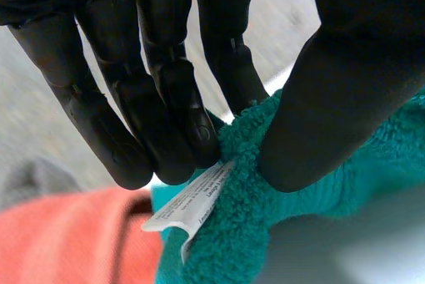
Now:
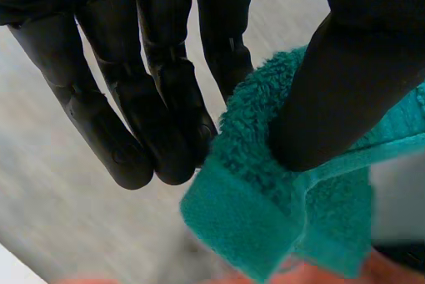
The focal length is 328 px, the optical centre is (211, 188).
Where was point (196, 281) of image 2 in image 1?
[17, 204]
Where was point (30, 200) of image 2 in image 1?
out of view
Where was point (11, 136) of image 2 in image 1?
out of view
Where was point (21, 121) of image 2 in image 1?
out of view
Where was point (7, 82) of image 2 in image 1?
out of view
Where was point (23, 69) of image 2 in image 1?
out of view
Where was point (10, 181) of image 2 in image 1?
out of view
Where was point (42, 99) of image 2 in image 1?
out of view
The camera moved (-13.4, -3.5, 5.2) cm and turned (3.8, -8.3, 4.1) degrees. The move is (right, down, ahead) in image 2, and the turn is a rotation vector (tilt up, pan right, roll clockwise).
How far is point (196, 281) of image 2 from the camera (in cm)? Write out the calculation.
Same point in image 1: (17, 204)
Lens distortion: small
Without the rotation = (17, 204) rotated by (-3.8, 8.3, -4.1) degrees = (78, 235)
Parallax in x = 78 - 196 = -118 px
Pixels from centre = 78 - 211 = -133 px
Depth = (focal length * move right - pixels from centre * move ahead) / parallax = (328 * (-13.4) - (-133) * 5.2) / (-118) = (-4395.2 - (-691.6)) / (-118) = -3703.6 / (-118) = 31.4 cm
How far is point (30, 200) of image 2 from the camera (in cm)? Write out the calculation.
Same point in image 1: out of view, so can't triangulate
Depth ~ 54.4 cm
